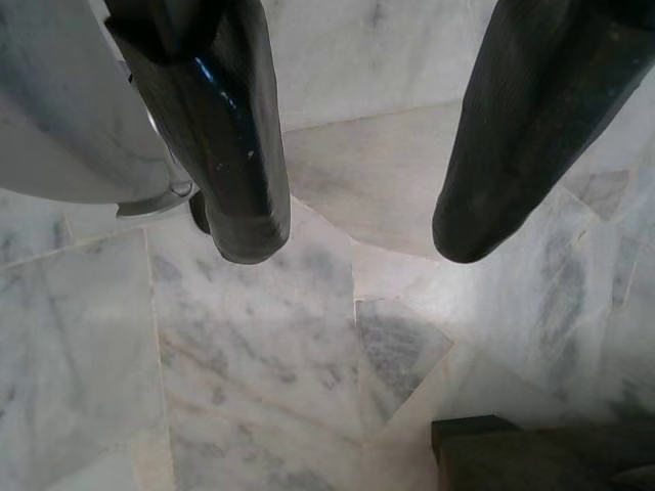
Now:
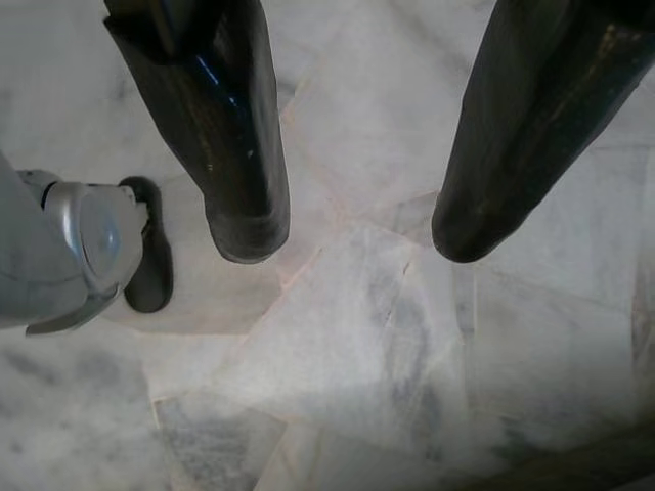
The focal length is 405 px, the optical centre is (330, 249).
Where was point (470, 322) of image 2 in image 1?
[621, 294]
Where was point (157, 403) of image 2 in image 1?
[357, 302]
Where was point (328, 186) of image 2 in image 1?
hidden
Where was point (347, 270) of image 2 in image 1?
[533, 225]
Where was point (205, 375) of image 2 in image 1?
[399, 288]
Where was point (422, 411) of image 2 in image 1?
[561, 358]
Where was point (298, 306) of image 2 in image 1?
hidden
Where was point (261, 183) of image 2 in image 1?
on the gripper
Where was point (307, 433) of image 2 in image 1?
[468, 353]
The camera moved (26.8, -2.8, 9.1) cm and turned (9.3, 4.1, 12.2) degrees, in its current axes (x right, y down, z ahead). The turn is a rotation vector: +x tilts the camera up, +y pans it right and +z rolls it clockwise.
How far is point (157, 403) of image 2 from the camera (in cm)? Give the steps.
Match in image 1: (357, 302)
Lens distortion: small
Without the rotation = (357, 302) rotated by (-9.3, -4.1, -12.2) degrees = (347, 366)
Parallax in x = 347 - 157 = 190 px
Pixels from centre = 347 - 330 = 17 px
Depth = (focal length · move right - pixels from centre · move ahead) / parallax = (405 · 26.8 - 17 · 9.1) / 190 = (10854 - 154.7) / 190 = 10699.3 / 190 = 56.3 cm
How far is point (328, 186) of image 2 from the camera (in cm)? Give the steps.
Match in image 1: hidden, so can't triangulate
Depth ≈ 63.1 cm
